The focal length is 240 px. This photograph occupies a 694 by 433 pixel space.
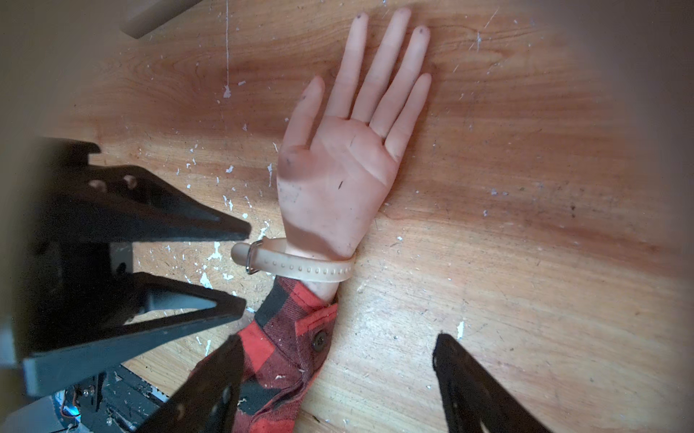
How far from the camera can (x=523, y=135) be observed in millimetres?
163

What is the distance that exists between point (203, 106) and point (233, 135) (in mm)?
56

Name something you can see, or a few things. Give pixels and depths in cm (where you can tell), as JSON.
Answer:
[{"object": "watch", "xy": [300, 268], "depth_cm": 16.5}, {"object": "red-and-black plaid sleeve", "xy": [289, 337], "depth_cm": 17.1}, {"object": "wooden worktop", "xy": [526, 262], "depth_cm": 16.3}, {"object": "thin metal buckle", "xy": [253, 258]}]

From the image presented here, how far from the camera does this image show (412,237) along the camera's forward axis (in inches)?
7.49

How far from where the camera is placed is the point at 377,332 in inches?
7.93

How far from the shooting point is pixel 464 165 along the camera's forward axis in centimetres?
17.6

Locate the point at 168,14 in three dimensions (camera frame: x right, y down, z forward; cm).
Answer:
(-20.2, -21.7, 28.7)

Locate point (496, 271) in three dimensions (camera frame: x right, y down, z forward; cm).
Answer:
(10.9, 4.0, 16.9)

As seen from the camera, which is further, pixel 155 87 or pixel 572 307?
pixel 155 87

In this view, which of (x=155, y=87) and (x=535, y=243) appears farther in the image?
(x=155, y=87)

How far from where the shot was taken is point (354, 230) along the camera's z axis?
174 mm

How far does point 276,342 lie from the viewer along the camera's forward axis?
172 millimetres

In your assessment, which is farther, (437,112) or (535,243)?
(437,112)

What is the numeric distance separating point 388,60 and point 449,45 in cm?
4.7

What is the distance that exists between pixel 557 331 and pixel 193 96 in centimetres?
38.4

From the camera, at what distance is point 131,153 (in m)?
0.32

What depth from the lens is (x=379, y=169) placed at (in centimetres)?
16.6

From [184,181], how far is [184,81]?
108 mm
